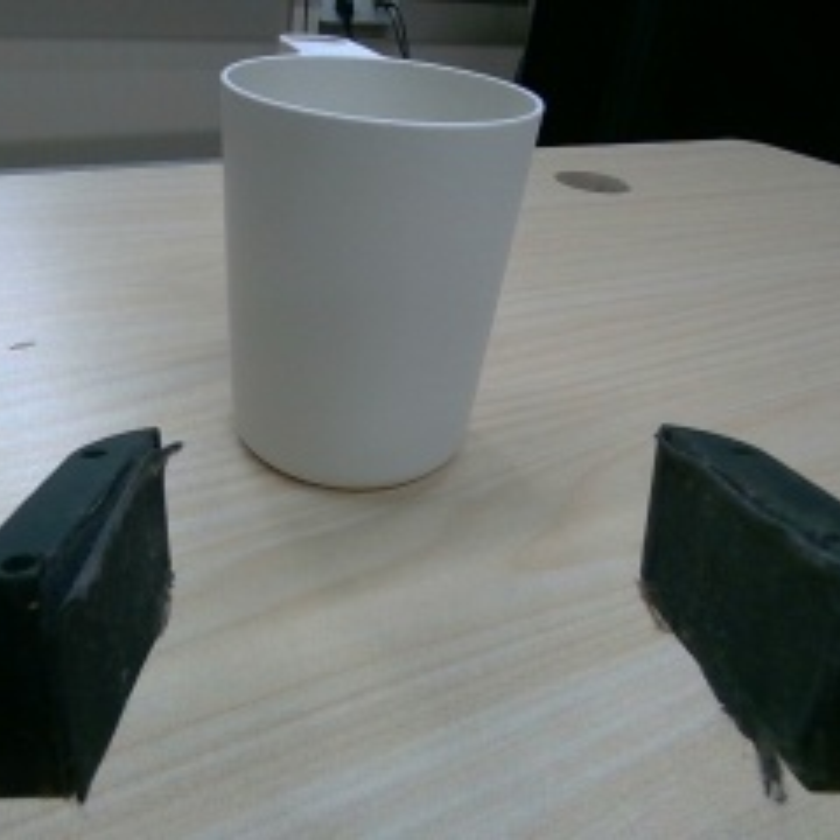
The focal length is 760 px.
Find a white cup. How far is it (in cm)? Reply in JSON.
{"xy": [372, 264], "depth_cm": 16.5}
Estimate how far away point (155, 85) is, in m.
1.489
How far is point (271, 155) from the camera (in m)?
0.158
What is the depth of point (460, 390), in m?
0.200
